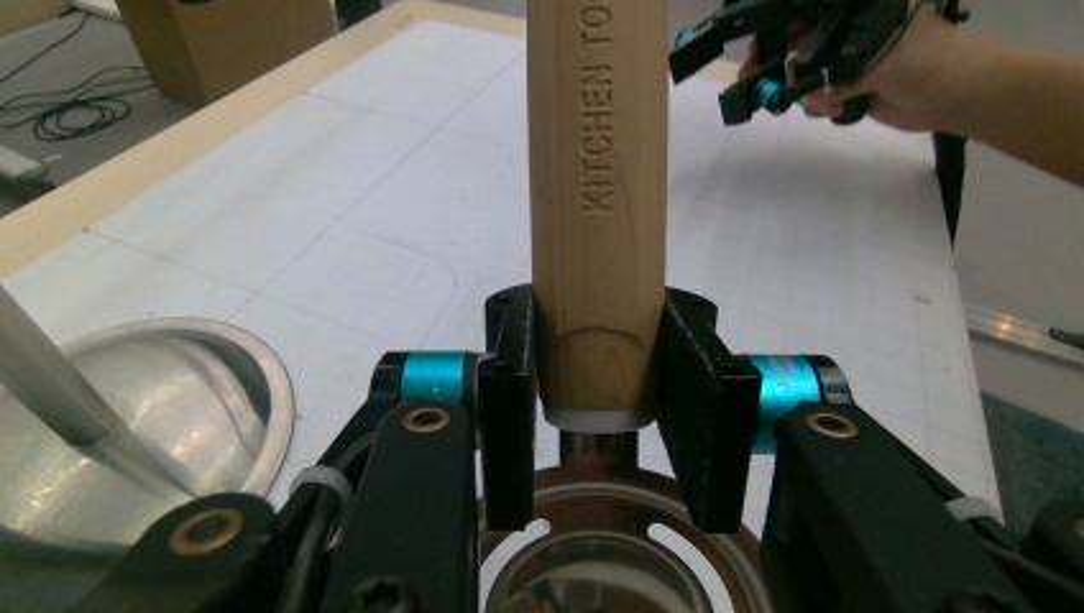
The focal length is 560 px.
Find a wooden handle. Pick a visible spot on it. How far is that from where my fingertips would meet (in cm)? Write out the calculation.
Where the fingertips would meet: pixel (589, 343), depth ≈ 11.4 cm
Wooden handle: pixel (596, 39), depth ≈ 8.4 cm
Ahead = object depth − fingertip depth = 8.4 − 11.4 = -3.0 cm
Right of the fingertips ≈ -0.1 cm
Down from the fingertips ≈ -4.8 cm
Distance = √(ahead² + right² + down²) = √((-3.0)² + (-0.1)² + (-4.8)²) = 5.7 cm
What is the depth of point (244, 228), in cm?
34.1
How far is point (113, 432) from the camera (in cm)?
22.6
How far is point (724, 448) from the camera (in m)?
0.071
